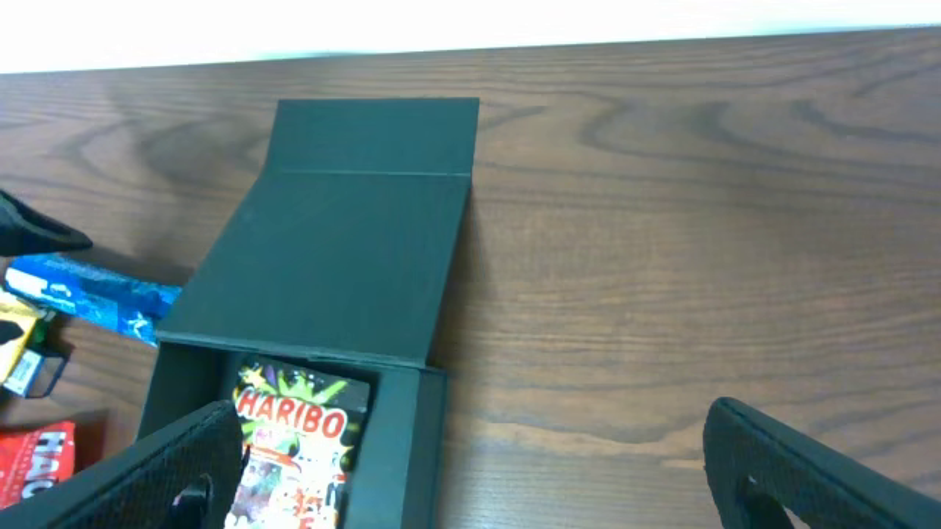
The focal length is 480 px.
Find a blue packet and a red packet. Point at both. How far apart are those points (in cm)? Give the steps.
Blue packet: pixel (90, 293), depth ≈ 39.1 cm
Red packet: pixel (37, 453), depth ≈ 39.1 cm
Offset across the image ≈ 13.9 cm
Depth offset = 39.1 - 39.1 = 0.0 cm
Straight-line distance = √(offset across the image² + depth offset²) = √(13.9² + 0.0²) = 13.9 cm
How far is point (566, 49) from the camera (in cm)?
43.4
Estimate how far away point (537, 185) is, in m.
0.41
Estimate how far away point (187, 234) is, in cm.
45.1
